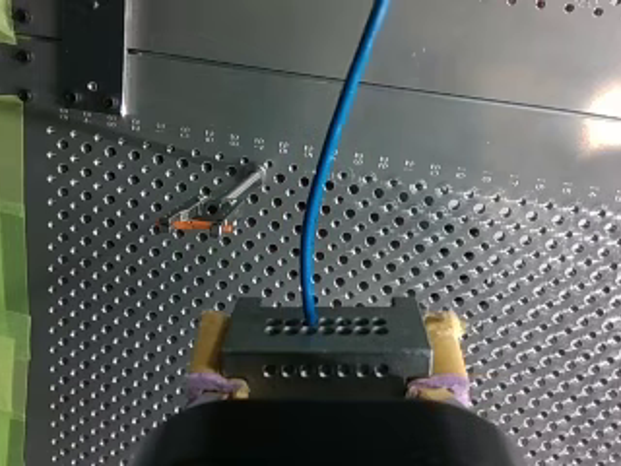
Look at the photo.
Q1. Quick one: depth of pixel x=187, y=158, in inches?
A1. 18.7 in

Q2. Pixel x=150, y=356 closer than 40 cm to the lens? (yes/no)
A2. No

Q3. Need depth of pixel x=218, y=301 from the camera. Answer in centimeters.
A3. 50.7 cm

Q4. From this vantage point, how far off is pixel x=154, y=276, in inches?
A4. 20.1 in

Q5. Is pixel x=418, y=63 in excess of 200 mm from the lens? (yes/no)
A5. Yes

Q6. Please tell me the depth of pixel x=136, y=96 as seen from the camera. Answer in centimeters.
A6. 46.6 cm

